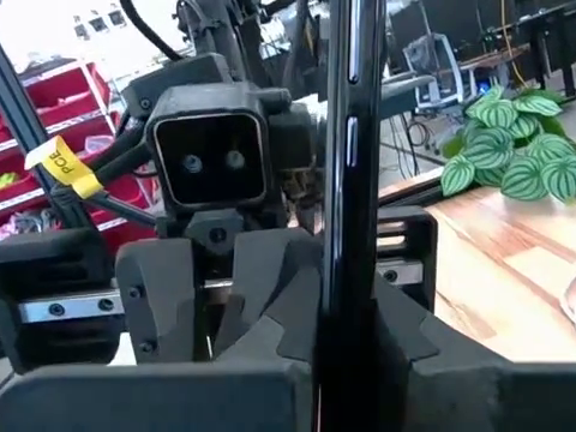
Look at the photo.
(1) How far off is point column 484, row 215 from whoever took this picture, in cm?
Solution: The camera is 53.6 cm from point column 484, row 215.
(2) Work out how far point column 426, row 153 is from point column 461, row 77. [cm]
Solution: About 88.1 cm.
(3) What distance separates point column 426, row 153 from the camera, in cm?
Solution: About 341.1 cm.
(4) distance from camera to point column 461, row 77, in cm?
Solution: It's roughly 360.3 cm from the lens.
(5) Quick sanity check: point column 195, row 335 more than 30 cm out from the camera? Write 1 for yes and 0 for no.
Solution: 0
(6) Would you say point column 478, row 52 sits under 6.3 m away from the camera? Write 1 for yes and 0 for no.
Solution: 1
